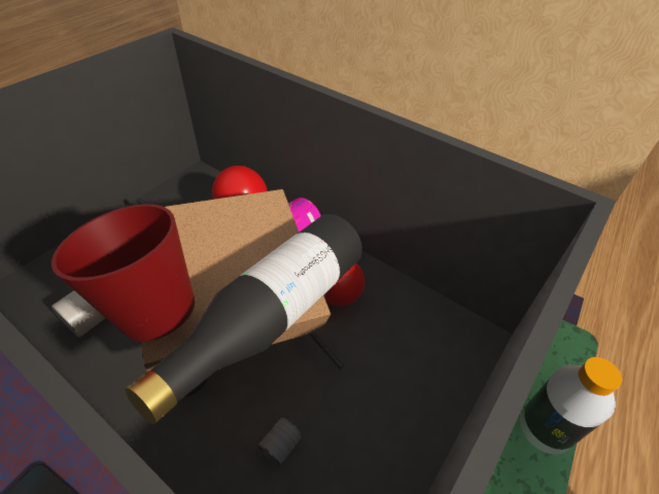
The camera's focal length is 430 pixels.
Operator: How far into the scene is pixel [215, 244], counting from the camera?
Robot: 17.0 inches
Operator: Which one is closer to the lens, pixel [188, 28] or the cylinder at [280, 442], in this image?
Robot: the cylinder at [280, 442]
Operator: How much deeper does pixel [440, 429] sit in the image than pixel [118, 311]?
Robot: 5.7 inches
Operator: Depth of pixel [191, 75] minus depth of the bottle at [251, 312]?
Robot: 12.4 inches
Operator: please estimate depth for pixel [74, 409]
Robot: 9.5 inches
Operator: Depth difference? pixel [21, 483] vs. the cup at [139, 286].
Robot: 4.1 inches
